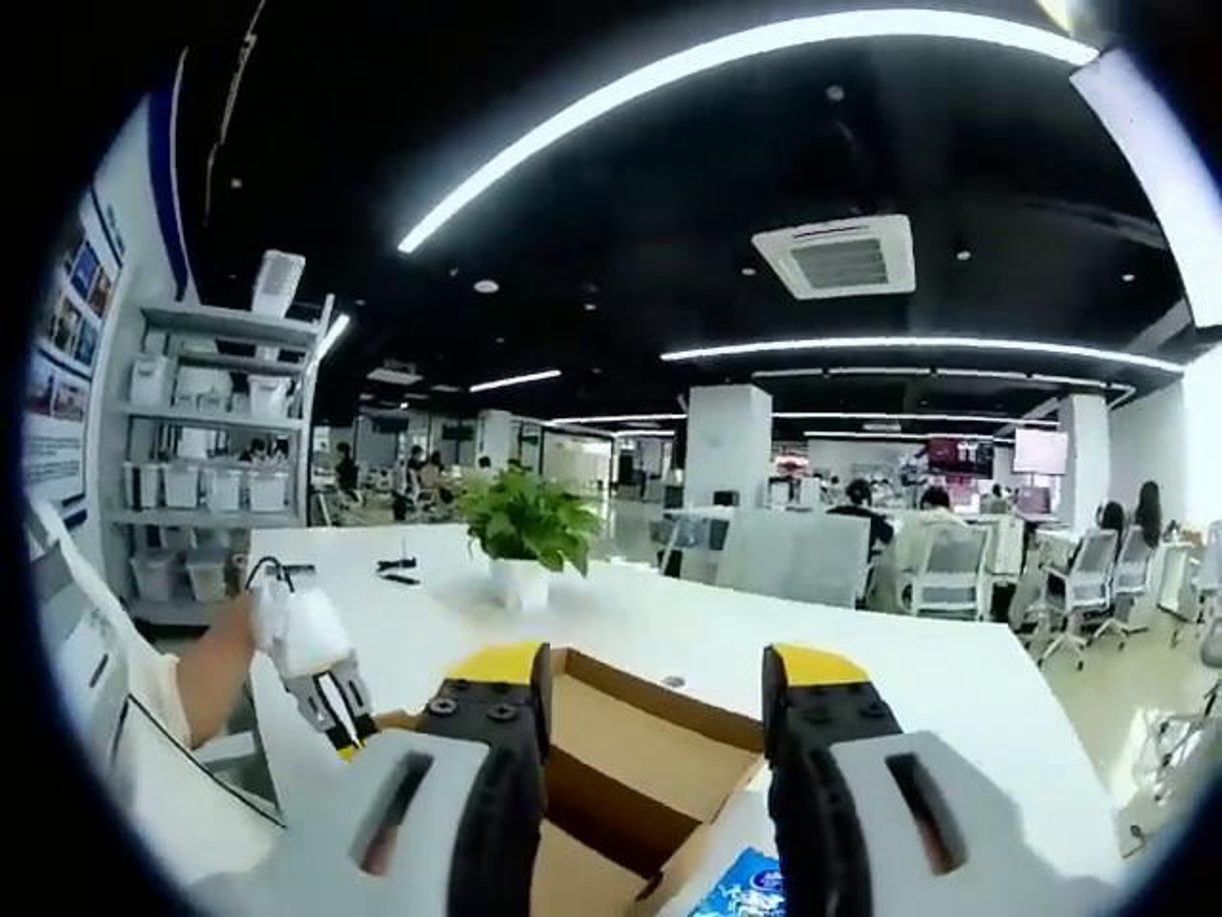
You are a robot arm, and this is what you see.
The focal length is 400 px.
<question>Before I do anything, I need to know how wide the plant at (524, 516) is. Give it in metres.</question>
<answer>The true width of the plant at (524, 516) is 0.193 metres.</answer>
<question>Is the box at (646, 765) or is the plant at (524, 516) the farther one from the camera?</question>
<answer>Between the box at (646, 765) and the plant at (524, 516), the object deeper in the scene is the plant.</answer>
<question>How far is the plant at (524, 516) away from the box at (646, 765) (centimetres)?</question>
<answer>The Euclidean distance from the plant at (524, 516) to the box at (646, 765) measures 63.3 centimetres.</answer>
